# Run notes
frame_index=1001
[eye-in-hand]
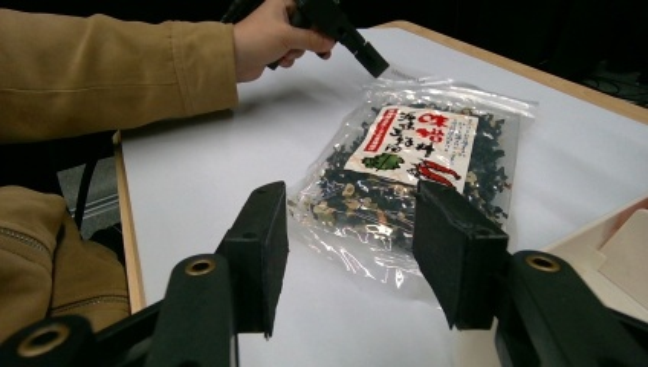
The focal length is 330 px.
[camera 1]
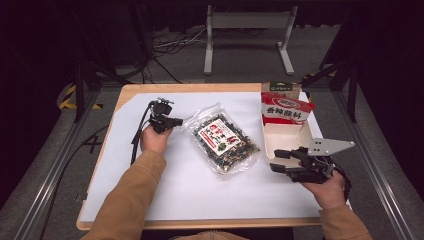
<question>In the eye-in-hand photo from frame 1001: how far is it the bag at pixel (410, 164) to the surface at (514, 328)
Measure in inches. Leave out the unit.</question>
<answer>9.2</answer>
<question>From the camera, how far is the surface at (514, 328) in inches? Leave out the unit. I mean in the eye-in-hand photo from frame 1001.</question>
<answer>2.6</answer>
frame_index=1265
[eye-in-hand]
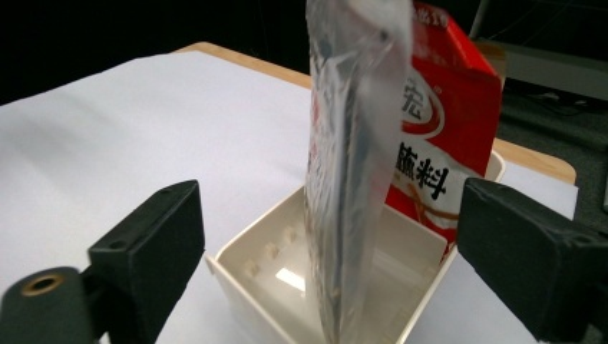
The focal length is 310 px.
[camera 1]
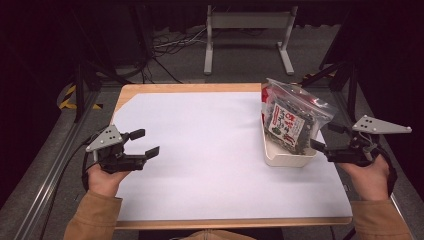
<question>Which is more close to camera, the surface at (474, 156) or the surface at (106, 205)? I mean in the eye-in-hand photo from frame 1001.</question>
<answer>surface at (474, 156)</answer>
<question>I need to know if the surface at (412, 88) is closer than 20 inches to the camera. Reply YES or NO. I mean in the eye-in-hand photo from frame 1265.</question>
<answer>YES</answer>
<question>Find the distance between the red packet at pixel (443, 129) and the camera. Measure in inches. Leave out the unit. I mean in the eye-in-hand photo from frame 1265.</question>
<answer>8.0</answer>
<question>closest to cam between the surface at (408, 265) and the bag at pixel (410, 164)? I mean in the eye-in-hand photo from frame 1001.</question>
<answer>surface at (408, 265)</answer>
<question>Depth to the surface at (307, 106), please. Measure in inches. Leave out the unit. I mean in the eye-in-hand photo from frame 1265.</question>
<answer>20.0</answer>
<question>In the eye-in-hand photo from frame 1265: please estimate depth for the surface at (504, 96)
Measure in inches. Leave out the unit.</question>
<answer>72.8</answer>
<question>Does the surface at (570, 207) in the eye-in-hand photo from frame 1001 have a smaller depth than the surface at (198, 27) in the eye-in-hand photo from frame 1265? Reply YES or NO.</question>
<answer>YES</answer>
